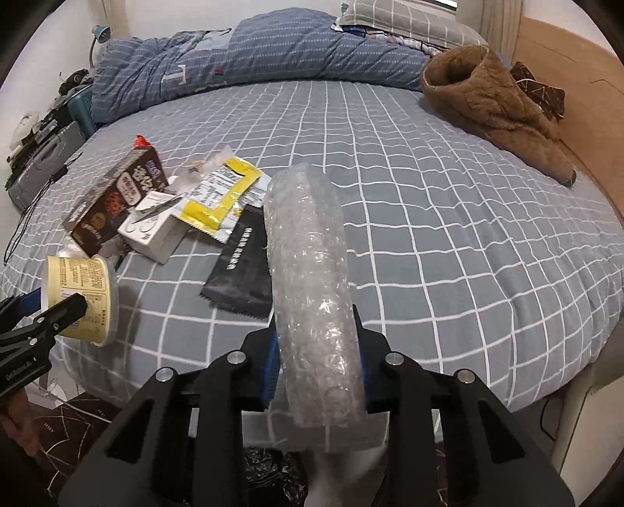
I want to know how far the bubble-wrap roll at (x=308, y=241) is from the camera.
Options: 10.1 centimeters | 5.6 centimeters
10.1 centimeters

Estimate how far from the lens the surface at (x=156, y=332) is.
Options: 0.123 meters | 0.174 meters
0.174 meters

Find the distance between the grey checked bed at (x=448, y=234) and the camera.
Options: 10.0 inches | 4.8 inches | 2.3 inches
10.0 inches

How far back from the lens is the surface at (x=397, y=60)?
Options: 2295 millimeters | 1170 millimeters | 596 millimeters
596 millimeters

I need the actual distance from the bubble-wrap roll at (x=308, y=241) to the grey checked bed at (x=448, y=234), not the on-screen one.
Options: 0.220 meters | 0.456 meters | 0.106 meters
0.220 meters

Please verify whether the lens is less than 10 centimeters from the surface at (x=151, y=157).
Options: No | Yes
No

